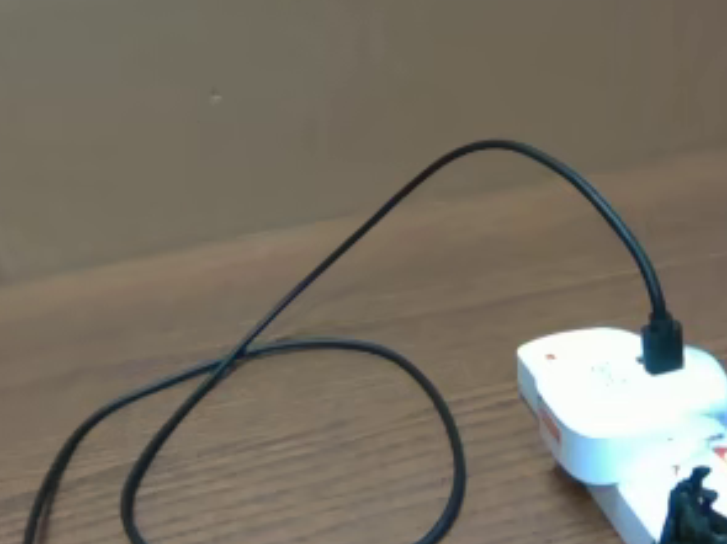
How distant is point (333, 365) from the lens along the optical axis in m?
0.458

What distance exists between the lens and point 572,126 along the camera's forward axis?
65.2 centimetres

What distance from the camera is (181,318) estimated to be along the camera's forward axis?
1.719 ft

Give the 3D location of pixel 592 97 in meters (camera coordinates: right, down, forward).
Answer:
(0.177, -0.137, 0.645)

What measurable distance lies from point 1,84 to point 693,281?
481mm

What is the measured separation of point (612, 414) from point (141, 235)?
0.413 metres

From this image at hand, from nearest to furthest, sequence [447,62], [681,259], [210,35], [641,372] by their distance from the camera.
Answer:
1. [641,372]
2. [681,259]
3. [210,35]
4. [447,62]

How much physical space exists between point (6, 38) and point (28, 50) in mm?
17

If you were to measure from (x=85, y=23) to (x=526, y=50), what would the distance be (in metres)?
0.329

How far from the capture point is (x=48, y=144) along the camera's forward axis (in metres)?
0.577

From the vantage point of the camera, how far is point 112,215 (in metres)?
0.608

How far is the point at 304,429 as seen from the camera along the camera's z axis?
0.410 metres

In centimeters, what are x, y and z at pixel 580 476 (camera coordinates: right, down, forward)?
(8.4, 8.0, 32.7)

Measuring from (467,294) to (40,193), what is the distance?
0.330m

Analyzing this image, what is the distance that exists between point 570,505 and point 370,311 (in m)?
0.192

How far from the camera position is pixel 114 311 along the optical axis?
1.789 ft

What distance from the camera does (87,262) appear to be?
62.1 centimetres

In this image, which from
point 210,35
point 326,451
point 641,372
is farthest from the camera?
point 210,35

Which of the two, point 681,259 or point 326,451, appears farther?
point 681,259

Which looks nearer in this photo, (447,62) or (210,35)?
(210,35)

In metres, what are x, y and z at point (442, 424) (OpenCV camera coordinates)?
(0.037, 0.075, 0.402)

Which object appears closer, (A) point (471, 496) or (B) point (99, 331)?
(A) point (471, 496)

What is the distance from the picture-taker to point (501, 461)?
375mm
